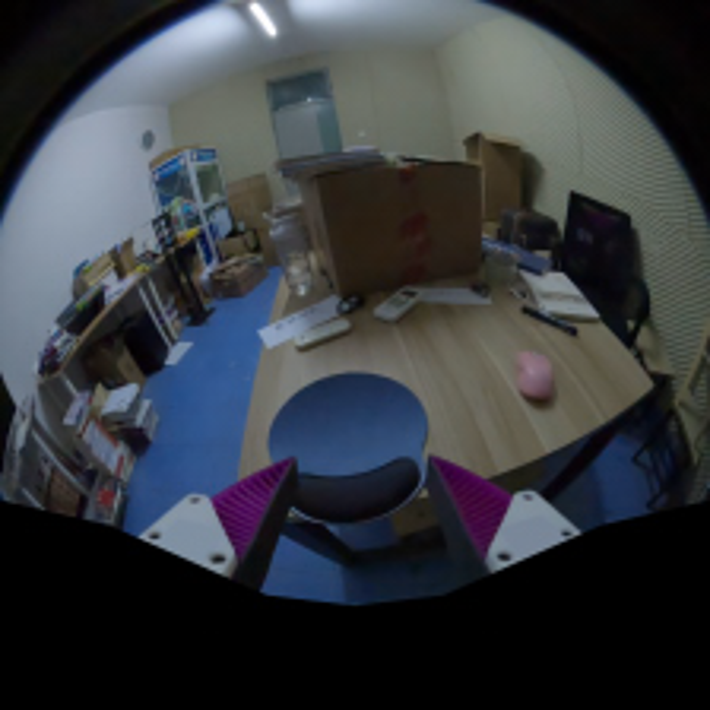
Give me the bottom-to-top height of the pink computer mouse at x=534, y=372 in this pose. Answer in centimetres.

I'd say 3.6 centimetres.

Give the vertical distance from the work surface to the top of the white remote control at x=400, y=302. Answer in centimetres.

It reaches 2.0 centimetres.

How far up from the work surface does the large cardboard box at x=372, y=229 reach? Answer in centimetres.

It's 29.8 centimetres tall.

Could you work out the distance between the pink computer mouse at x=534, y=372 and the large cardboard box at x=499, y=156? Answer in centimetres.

Roughly 222.2 centimetres in a straight line.

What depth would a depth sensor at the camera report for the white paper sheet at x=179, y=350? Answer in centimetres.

Roughly 207.5 centimetres from the viewpoint.

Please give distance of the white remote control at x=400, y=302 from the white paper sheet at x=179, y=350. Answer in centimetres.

Looks like 220.8 centimetres.

